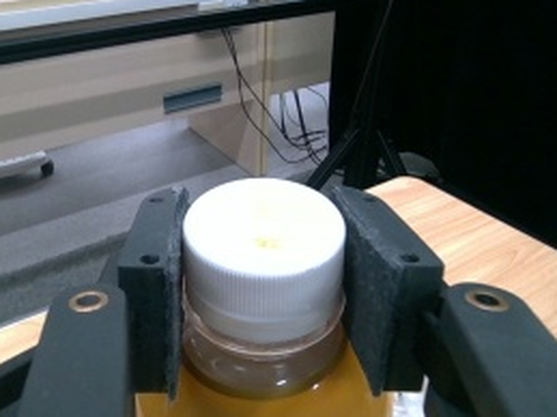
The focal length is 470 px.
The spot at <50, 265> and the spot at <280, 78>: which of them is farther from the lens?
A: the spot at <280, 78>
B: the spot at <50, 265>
A: the spot at <280, 78>
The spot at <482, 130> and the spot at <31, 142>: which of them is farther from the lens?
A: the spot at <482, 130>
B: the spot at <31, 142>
A: the spot at <482, 130>
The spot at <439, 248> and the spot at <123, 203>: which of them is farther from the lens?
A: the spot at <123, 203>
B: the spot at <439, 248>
A: the spot at <123, 203>
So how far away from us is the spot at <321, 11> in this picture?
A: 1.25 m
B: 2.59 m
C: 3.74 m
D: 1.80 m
A: 1.25 m
